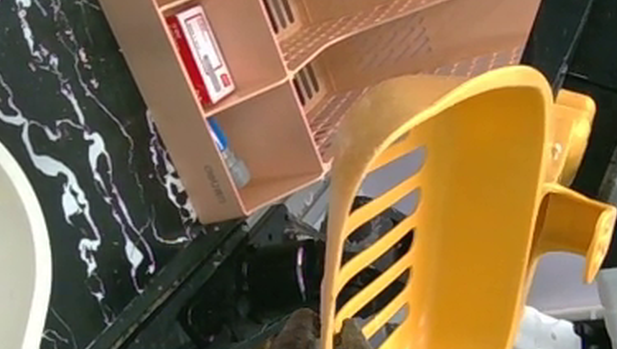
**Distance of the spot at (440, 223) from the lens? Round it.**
19cm

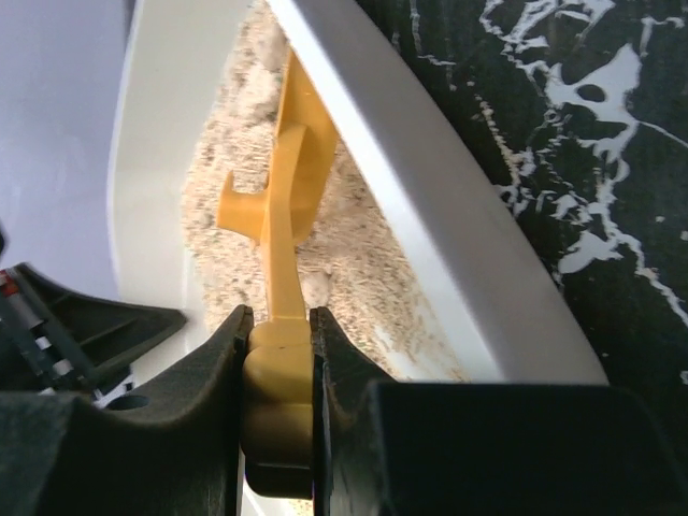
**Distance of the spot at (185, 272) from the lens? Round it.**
37cm

